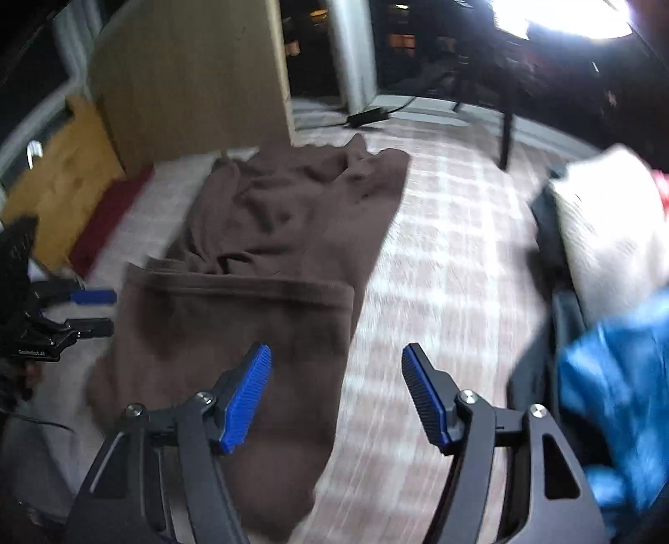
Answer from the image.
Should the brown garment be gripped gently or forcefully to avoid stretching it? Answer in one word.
Gently

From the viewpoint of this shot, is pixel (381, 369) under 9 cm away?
no

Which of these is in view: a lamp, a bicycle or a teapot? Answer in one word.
Lamp

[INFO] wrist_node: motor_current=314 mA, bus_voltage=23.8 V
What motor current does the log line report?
The log line reports a motor current of 314 mA.

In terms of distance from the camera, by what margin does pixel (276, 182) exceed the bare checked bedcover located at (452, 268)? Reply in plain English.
The additional distance from the camera to pixel (276, 182), beyond the bare checked bedcover located at (452, 268), is 7.1 cm.

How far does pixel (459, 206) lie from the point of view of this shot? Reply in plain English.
From the viewpoint of this photo, pixel (459, 206) is 24.4 cm away.

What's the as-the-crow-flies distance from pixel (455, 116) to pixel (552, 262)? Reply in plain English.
The estimated distance from pixel (552, 262) to pixel (455, 116) is 33.9 cm.

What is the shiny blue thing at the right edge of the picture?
It is a crumpled piece of shiny blue material, like a plastic bag or glossy fabric.

